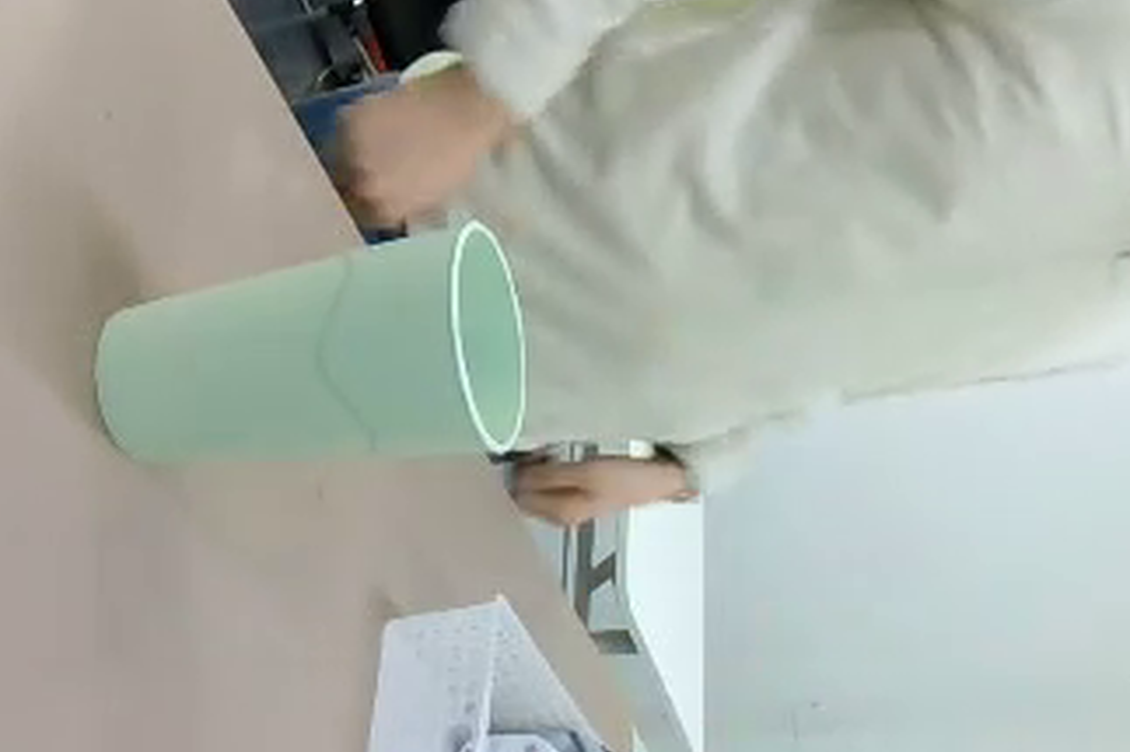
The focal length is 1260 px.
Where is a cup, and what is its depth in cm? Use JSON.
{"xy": [313, 369], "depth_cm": 45.7}
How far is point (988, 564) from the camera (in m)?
2.856
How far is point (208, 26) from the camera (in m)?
0.601
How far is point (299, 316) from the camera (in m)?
0.460
